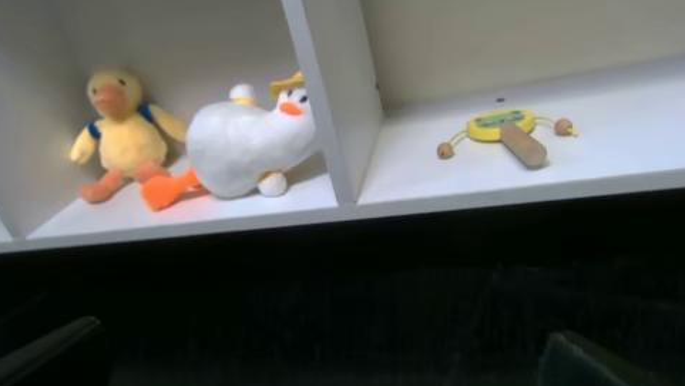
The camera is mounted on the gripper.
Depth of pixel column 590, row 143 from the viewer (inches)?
12.9 inches
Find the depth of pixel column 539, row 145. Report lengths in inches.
12.6 inches
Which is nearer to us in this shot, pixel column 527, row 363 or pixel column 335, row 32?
pixel column 527, row 363
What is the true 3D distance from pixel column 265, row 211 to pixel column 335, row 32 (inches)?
5.4 inches
